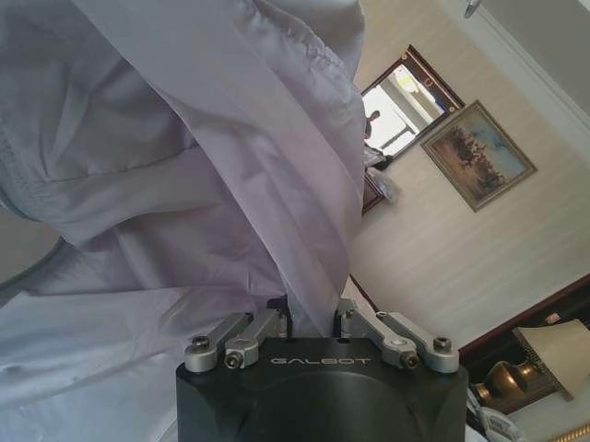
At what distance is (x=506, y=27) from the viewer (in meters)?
2.98

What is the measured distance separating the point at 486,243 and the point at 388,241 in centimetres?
87.6

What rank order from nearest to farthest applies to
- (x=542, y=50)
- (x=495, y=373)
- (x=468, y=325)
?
(x=495, y=373), (x=542, y=50), (x=468, y=325)

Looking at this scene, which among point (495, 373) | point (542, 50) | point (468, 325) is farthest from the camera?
point (468, 325)

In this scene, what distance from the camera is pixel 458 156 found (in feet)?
10.82

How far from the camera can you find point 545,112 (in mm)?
3067

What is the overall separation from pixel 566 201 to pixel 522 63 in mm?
1254

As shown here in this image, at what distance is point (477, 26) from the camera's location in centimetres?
316.8

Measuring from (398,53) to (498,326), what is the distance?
2717 mm

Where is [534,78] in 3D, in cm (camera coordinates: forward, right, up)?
(306.9, 209.3, 125.0)

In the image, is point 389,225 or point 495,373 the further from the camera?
point 389,225

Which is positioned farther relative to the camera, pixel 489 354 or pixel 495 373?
pixel 489 354

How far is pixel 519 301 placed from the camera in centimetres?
325.4

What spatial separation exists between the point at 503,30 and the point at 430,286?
2.36 metres

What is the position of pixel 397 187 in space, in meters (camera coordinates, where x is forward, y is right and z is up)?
(3.508, 1.041, 0.354)

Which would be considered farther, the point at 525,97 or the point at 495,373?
the point at 525,97

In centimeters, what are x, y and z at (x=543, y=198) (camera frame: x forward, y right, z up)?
(312.7, 221.1, 22.2)

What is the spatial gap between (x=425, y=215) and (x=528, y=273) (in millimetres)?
1026

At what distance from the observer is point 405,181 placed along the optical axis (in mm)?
3481

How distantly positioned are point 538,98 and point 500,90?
12.36 inches

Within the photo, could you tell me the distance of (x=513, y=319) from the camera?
10.649 feet

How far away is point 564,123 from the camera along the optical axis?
3031 mm

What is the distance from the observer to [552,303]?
3073 mm
